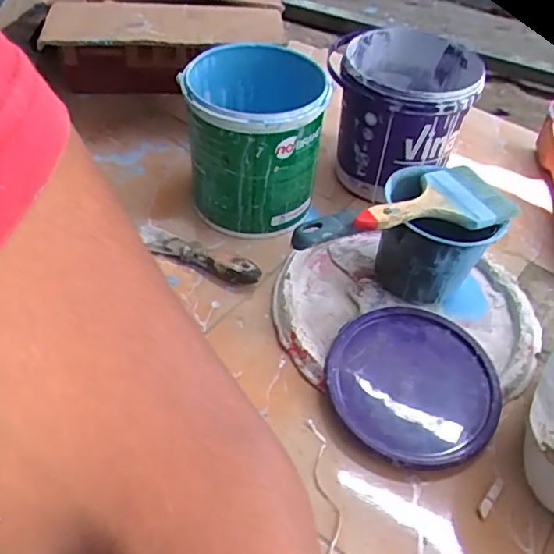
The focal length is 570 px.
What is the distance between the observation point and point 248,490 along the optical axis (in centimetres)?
14.6

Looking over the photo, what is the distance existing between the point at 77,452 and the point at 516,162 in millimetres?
960

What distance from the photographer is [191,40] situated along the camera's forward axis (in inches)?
32.46

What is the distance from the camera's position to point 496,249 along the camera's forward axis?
0.763m

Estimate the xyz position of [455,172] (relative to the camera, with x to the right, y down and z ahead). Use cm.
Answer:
(21.3, -12.4, 67.5)

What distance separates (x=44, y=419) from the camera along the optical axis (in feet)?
0.387

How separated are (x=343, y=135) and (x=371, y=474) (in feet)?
1.588

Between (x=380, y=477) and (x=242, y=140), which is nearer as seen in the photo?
(x=380, y=477)

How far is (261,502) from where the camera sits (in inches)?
5.78

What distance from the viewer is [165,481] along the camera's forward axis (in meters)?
0.134

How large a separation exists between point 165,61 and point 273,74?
0.811ft

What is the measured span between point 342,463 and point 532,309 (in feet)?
1.053

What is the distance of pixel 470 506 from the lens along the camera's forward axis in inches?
21.38

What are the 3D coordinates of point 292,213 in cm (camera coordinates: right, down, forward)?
(2.1, -8.7, 77.1)

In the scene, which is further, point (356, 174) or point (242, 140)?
point (356, 174)

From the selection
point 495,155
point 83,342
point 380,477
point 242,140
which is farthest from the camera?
point 495,155

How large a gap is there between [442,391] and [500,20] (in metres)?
0.989

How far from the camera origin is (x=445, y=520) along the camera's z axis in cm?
53.5

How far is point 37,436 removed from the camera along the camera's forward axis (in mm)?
117

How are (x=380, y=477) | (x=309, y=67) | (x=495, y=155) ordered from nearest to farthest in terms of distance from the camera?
1. (x=380, y=477)
2. (x=309, y=67)
3. (x=495, y=155)

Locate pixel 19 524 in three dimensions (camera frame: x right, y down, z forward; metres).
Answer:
(-0.054, 0.052, 0.118)

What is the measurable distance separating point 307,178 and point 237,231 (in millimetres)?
123

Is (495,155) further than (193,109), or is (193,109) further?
(495,155)
